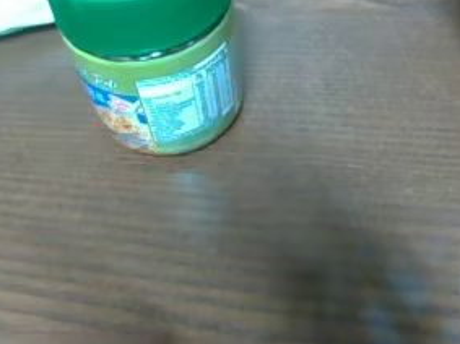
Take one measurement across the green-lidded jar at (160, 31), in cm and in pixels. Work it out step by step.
Real size: about 6.2 cm
Opposite edges: (66, 42), (234, 23)
Size in pixels = sqrt((234 - 66)^2 + (42 - 23)^2) = 169 px
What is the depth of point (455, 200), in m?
0.215
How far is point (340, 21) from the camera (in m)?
0.274
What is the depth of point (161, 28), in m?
0.179
